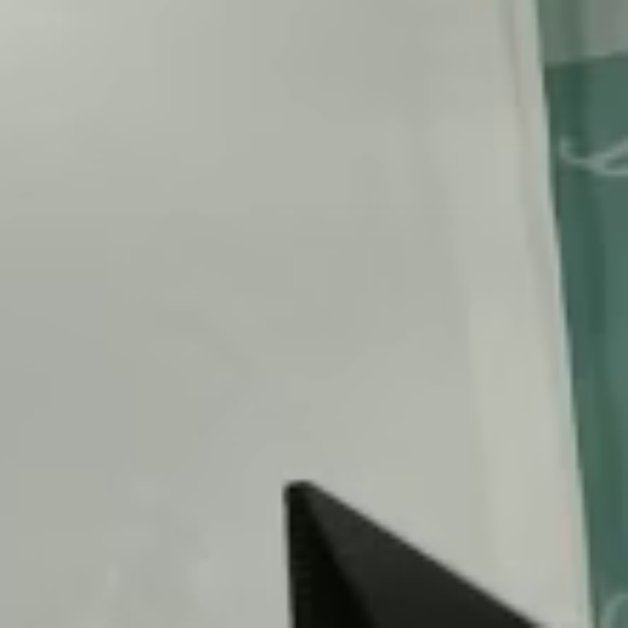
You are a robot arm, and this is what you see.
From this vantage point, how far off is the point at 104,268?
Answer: 34.7 cm from the camera.
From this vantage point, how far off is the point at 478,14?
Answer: 27.9 cm from the camera.
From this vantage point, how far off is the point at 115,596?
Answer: 36.4 cm from the camera.
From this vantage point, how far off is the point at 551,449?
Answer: 28.5 cm from the camera.
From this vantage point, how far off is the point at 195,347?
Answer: 33.5 cm from the camera.
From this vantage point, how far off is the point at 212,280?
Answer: 32.9 cm from the camera.
